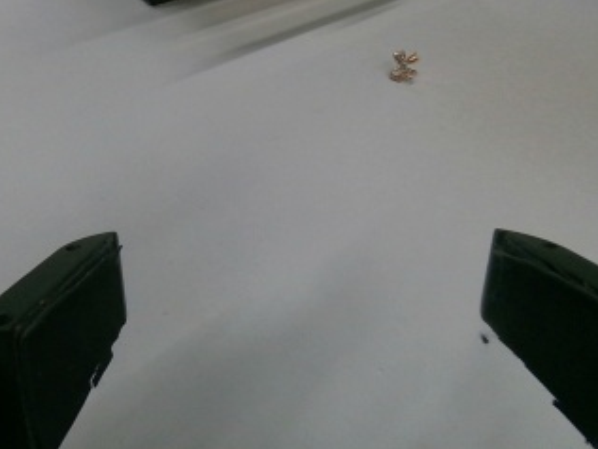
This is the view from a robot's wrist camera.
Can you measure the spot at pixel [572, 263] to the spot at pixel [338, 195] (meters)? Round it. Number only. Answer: 0.11
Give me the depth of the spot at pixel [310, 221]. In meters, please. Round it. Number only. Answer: 0.17
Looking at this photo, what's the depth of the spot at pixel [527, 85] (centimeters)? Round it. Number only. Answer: 25
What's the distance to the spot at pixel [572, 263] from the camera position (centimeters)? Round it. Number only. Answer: 8
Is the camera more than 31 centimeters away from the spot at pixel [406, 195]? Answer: No
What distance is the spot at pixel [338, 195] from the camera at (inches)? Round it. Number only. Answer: 7
